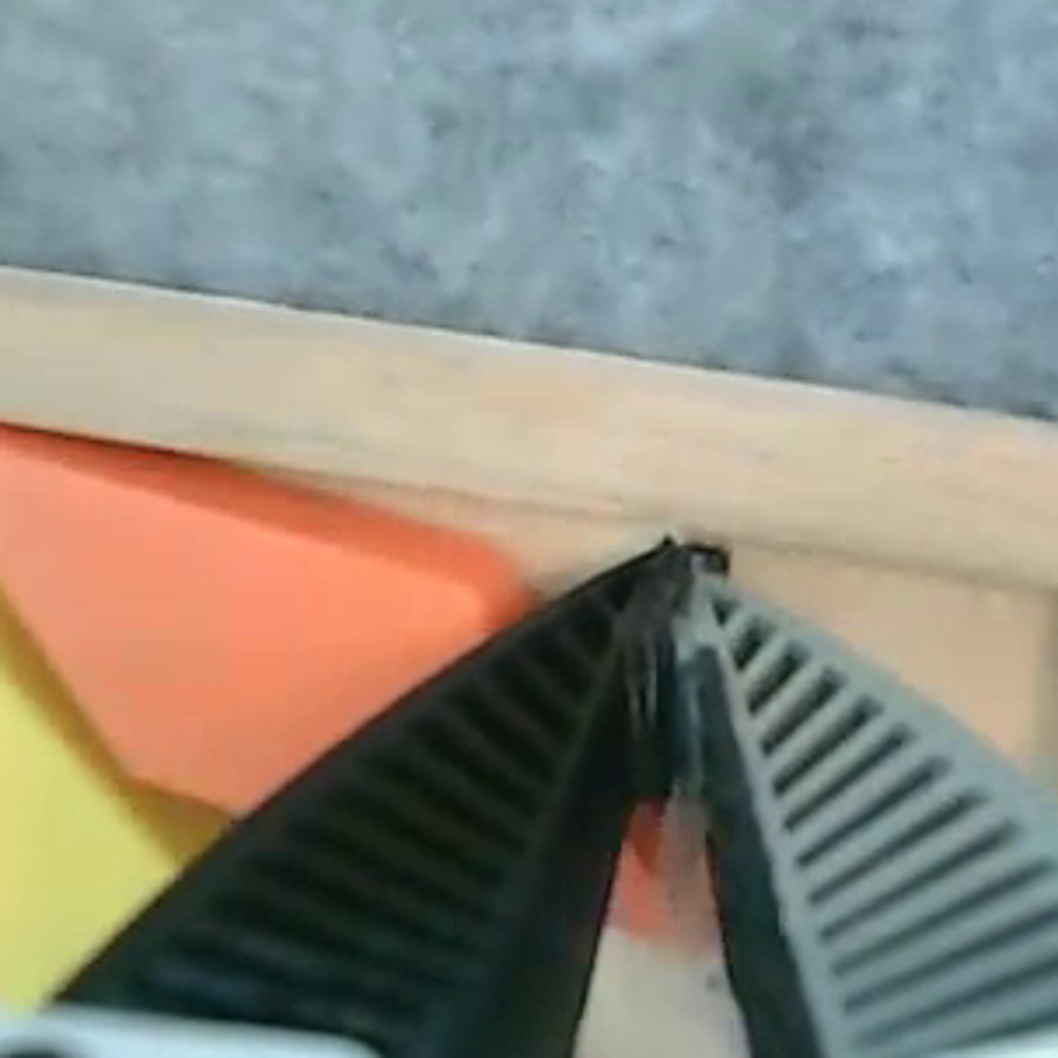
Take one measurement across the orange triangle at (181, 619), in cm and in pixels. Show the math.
Physical size ~ 2.8 cm
Endpoints: (139, 780), (223, 466)
Apparent size = sqrt((223 - 139)**2 + (780 - 466)**2) = 325 px
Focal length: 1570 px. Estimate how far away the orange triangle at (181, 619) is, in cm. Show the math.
Distance = focal length * physical size / apparent size = 1570 * 2.8 / 325 = 13.5 cm
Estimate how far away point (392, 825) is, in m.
0.095
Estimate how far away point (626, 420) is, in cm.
11.6
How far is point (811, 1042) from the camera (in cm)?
8.2
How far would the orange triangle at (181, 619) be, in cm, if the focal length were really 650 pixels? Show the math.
Distance = focal length * physical size / apparent size = 650 * 2.8 / 325 = 5.6 cm
